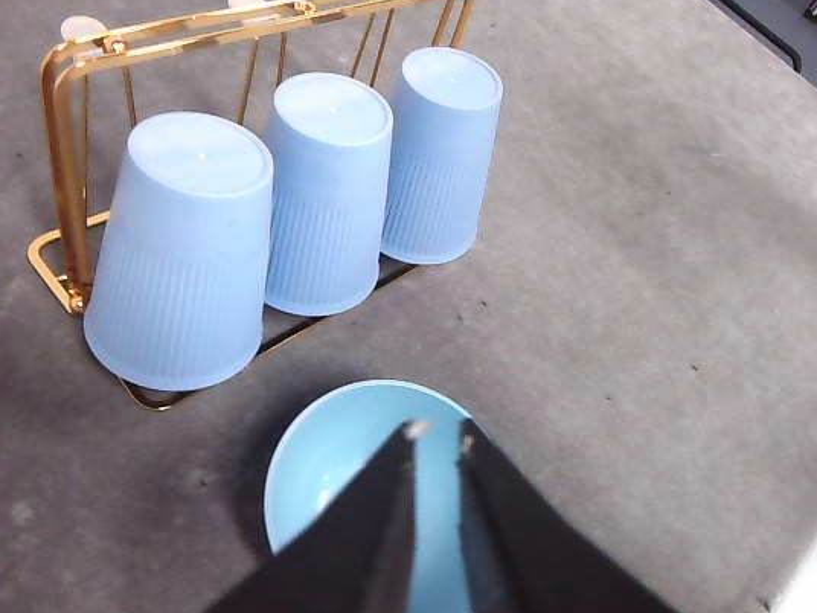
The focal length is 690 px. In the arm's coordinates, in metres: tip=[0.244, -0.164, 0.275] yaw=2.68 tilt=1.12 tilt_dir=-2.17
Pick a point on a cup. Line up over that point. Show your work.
Cup: at (174, 317)
Where the gripper would land: below the image
Offset right in the image: about -0.078 m
Offset up in the image: about 0.129 m
Image right, in the arm's axes = (cos(yaw), sin(yaw)) = (cos(2.68), sin(2.68)) = (-0.895, 0.445)
Image up, in the arm's axes = (-sin(yaw), cos(yaw)) = (-0.445, -0.895)
Move = offset right * image right + offset up * image up = -0.078 * (-0.895, 0.445) + 0.129 * (-0.445, -0.895) = (0.012, -0.150) m
Target = tip + move = (0.244, -0.164) + (0.012, -0.150) = (0.256, -0.314) m
Distance to move = sqrt(0.012^2 + (-0.150)^2) = 0.150 m
Lined up already (within 0.02 m)? 0.150 >= 0.02, so no
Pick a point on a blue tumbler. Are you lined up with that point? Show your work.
Blue tumbler: at (445, 99)
Where the gripper would land: below the image
Offset right in the image: about 0.030 m
Offset up in the image: about 0.250 m
Image right, in the arm's axes = (cos(yaw), sin(yaw)) = (cos(2.68), sin(2.68)) = (-0.895, 0.445)
Image up, in the arm's axes = (-sin(yaw), cos(yaw)) = (-0.445, -0.895)
Move = offset right * image right + offset up * image up = 0.030 * (-0.895, 0.445) + 0.250 * (-0.445, -0.895) = (-0.138, -0.210) m
Target = tip + move = (0.244, -0.164) + (-0.138, -0.210) = (0.106, -0.374) m
Distance to move = sqrt((-0.138)^2 + (-0.210)^2) = 0.251 m
Lined up (within 0.02 m)? 0.251 >= 0.02, so no
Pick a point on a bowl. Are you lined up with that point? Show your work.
Bowl: at (326, 444)
Where the gripper would land: below the image
Offset right in the image: about 0.000 m
Offset up in the image: about 0.113 m
Image right, in the arm's axes = (cos(yaw), sin(yaw)) = (cos(2.68), sin(2.68)) = (-0.895, 0.445)
Image up, in the arm's axes = (-sin(yaw), cos(yaw)) = (-0.445, -0.895)
Move = offset right * image right + offset up * image up = 0.000 * (-0.895, 0.445) + 0.113 * (-0.445, -0.895) = (-0.050, -0.101) m
Target = tip + move = (0.244, -0.164) + (-0.050, -0.101) = (0.194, -0.265) m
Distance to move = sqrt((-0.050)^2 + (-0.101)^2) = 0.113 m
Lined up (within 0.02 m)? 0.113 >= 0.02, so no
